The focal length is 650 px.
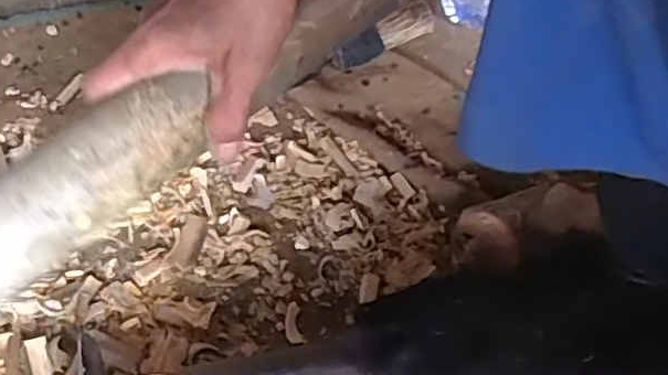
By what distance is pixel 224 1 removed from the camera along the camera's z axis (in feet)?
1.163

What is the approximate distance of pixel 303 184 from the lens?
2.016 ft

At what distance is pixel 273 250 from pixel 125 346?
0.506ft

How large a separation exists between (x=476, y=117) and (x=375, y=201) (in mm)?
291

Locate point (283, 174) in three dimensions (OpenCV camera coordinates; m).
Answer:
(-0.052, -0.012, 0.615)

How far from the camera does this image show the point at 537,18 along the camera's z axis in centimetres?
29.7

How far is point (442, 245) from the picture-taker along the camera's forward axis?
0.600 metres

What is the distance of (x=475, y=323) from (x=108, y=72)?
0.287m

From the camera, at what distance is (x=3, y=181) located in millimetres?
321

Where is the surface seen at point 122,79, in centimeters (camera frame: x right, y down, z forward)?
(-12.6, -6.4, 36.6)

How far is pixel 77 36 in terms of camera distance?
2.110 ft

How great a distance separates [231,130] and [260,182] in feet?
0.755

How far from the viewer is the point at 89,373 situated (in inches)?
16.27

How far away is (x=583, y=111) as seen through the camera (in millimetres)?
329

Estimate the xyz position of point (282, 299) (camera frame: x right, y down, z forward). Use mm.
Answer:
(-47, 93, 546)

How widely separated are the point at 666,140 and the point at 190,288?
0.343 m

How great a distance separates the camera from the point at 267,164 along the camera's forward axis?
0.613m
